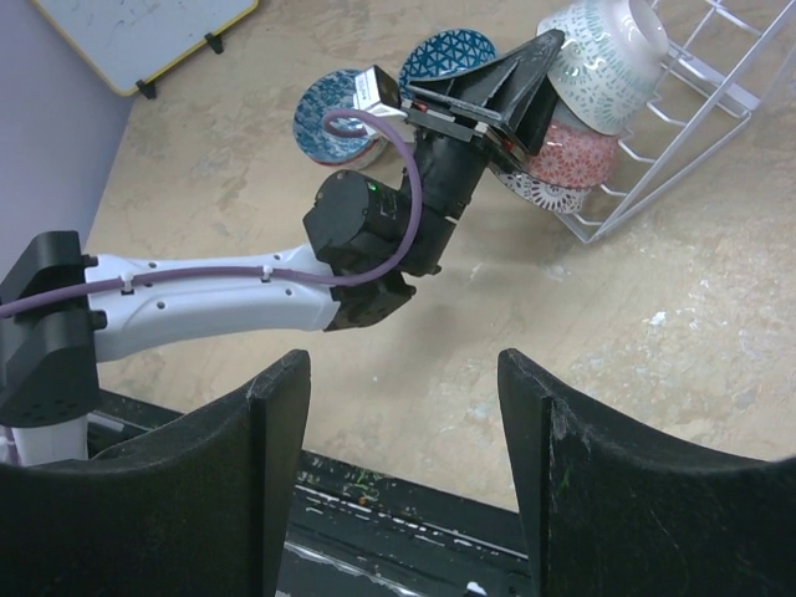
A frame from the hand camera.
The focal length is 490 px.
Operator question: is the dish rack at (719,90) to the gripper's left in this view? no
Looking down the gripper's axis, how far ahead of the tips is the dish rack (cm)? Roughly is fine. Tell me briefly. About 28 cm along the axis.
